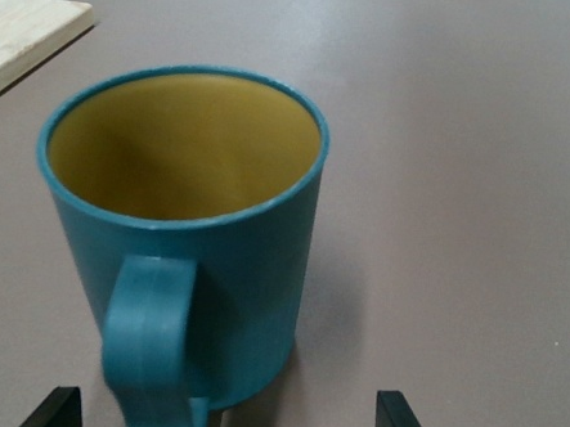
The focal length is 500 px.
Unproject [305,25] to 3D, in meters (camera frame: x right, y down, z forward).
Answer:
(0.018, -0.171, 0.452)

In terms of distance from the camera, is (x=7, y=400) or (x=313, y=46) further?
(x=313, y=46)

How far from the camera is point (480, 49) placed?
1.426 feet

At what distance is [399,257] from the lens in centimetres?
23.8

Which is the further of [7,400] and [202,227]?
[7,400]

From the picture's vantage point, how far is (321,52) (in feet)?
1.344

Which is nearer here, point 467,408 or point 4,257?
point 467,408

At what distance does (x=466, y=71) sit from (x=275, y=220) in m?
0.336

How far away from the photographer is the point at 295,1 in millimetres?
497

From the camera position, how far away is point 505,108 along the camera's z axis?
358mm

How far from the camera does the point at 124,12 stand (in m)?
0.448

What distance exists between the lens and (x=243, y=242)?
0.390 ft

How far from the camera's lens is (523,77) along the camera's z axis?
39.9 cm

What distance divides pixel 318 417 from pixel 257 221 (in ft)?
0.304

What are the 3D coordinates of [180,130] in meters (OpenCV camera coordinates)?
(-0.037, -0.029, 0.174)

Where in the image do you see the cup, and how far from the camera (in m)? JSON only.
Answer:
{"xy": [184, 233], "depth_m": 0.111}

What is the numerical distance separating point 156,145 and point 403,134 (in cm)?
19.3

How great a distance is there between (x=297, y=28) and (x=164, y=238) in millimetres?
377
